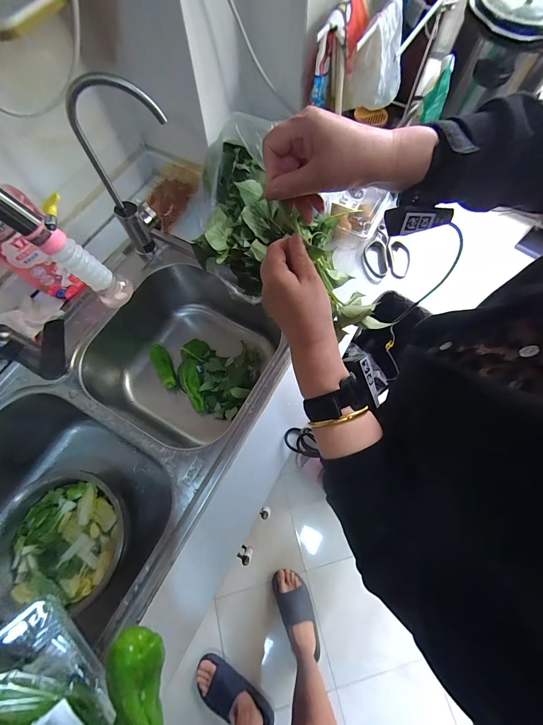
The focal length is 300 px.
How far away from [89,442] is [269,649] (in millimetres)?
1081

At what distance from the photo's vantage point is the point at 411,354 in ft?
1.035

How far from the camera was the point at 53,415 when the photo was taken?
60.2 centimetres

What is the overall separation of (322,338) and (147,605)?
0.432 m

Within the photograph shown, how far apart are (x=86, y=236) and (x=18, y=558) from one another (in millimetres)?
635

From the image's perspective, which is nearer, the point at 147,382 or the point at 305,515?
the point at 147,382

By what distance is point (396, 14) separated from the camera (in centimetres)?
49.4

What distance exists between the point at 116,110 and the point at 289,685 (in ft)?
5.772

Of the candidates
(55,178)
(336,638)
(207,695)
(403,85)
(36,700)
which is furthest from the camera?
(336,638)

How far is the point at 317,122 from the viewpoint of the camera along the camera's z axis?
0.882ft

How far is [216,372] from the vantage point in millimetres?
713

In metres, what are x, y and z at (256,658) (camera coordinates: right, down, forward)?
(-0.054, 1.058, 1.087)

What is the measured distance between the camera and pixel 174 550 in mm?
442

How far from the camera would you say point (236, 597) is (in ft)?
3.695

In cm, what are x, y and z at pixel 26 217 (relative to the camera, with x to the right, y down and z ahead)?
(-21.6, -12.8, 26.9)

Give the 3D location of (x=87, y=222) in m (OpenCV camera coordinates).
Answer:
(-0.384, -0.293, 0.635)

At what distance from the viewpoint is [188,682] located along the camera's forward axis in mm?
1090

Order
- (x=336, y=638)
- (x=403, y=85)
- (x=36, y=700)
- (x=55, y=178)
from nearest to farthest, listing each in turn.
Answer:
(x=36, y=700)
(x=55, y=178)
(x=403, y=85)
(x=336, y=638)

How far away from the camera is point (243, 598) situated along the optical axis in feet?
3.708

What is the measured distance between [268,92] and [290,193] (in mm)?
432

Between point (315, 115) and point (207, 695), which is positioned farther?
point (207, 695)

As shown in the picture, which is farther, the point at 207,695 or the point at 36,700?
the point at 207,695

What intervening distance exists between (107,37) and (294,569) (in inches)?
60.85
